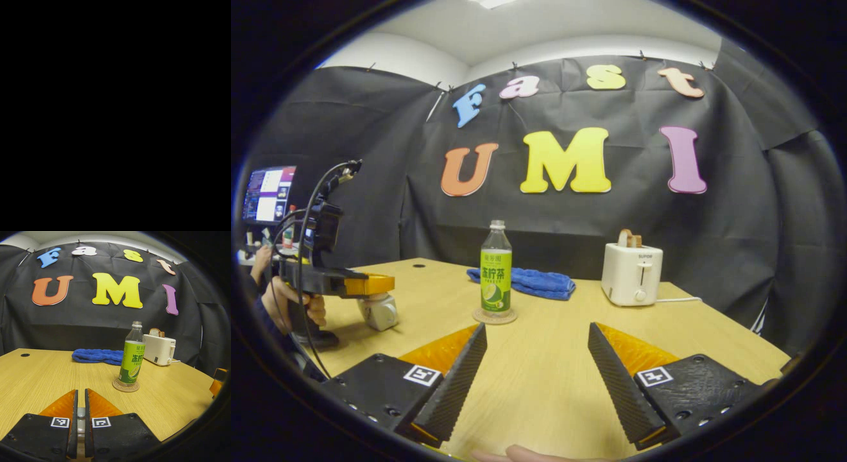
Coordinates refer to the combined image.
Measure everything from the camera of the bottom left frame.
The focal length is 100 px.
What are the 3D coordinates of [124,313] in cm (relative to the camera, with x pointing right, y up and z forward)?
(6.5, 22.7, 60.6)

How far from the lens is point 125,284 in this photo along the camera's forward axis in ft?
1.93

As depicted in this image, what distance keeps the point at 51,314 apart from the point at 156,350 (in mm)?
643

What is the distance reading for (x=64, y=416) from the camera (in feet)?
0.21

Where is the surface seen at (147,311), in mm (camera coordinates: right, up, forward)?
(227, 258, 631)

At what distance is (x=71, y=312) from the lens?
539 mm

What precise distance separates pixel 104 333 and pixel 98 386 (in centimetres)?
39.2

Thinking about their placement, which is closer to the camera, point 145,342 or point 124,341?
point 145,342

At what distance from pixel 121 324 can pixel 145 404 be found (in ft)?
1.66

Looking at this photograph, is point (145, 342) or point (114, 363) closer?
point (145, 342)

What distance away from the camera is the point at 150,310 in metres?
0.64

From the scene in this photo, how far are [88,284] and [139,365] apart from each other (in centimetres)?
62.9

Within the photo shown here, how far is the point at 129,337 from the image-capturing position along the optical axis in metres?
0.27

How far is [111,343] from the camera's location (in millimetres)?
616

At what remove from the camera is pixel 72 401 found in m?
0.10

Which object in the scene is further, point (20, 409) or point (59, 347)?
point (59, 347)

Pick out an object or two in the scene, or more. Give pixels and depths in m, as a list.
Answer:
- green label [132,359]: 0.264 m
- white toaster [160,350]: 0.486 m
- round coaster [125,385]: 0.279 m
- blue towel [97,356]: 0.459 m
- wooden table [19,381]: 0.175 m

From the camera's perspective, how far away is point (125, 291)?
0.59 m
